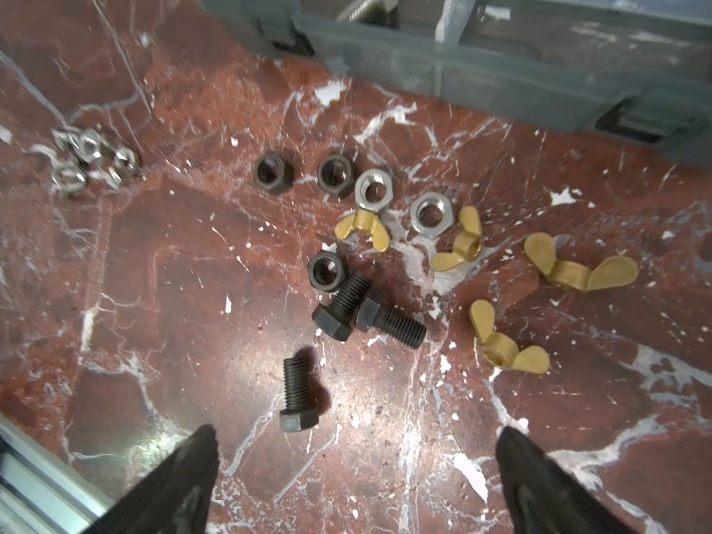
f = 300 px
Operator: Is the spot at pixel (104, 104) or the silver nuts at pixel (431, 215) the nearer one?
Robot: The silver nuts at pixel (431, 215) is closer.
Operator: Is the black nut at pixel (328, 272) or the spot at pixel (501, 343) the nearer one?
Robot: The spot at pixel (501, 343) is closer.
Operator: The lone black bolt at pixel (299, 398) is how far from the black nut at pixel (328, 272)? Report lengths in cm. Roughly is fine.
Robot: Just about 8 centimetres.
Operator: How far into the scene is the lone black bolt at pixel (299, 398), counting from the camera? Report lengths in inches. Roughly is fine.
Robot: Depth: 7 inches.
